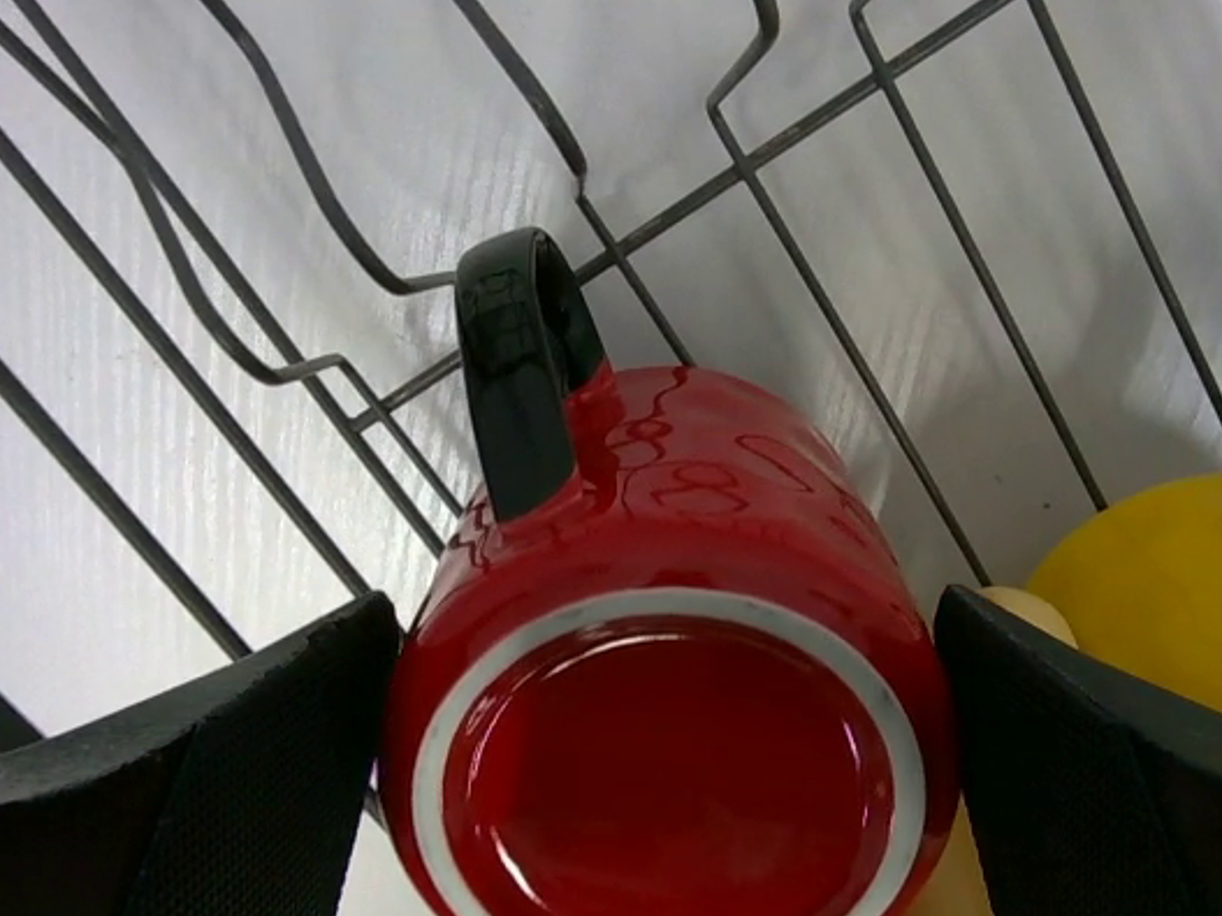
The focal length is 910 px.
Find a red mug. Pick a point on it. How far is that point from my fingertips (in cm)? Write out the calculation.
Where the fingertips would meet: pixel (656, 609), depth: about 14.9 cm
Red mug: pixel (671, 759), depth: about 12.0 cm
Ahead = object depth - fingertip depth = 12.0 - 14.9 = -2.9 cm
Right of the fingertips: about 0.2 cm
Down from the fingertips: about 1.6 cm
Total distance = sqrt(ahead^2 + right^2 + down^2) = sqrt((-2.9)^2 + 0.2^2 + 1.6^2) = 3.3 cm
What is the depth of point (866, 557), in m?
0.12
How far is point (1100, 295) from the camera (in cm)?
20.5
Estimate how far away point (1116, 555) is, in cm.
18.3
